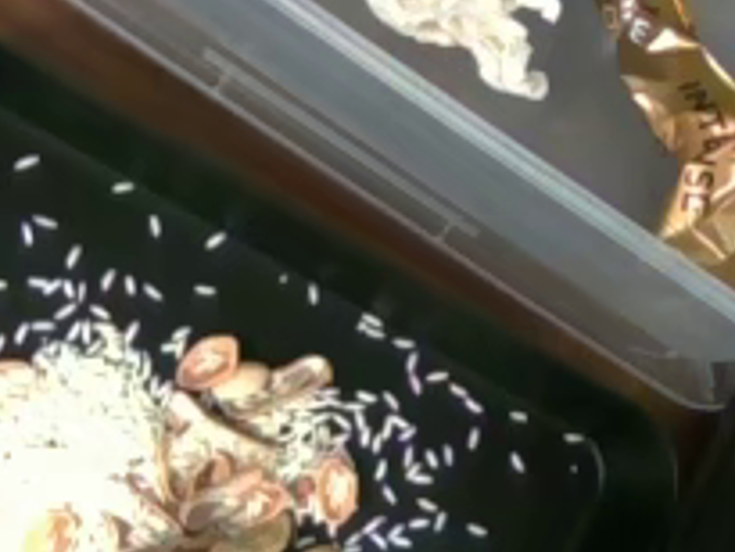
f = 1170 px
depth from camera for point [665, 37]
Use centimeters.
35.1
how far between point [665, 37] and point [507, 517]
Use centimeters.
16.0
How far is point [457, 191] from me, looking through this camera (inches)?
13.7
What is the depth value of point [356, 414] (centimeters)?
37.1
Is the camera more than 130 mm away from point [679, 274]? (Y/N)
Y.
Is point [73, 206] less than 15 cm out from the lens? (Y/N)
N.
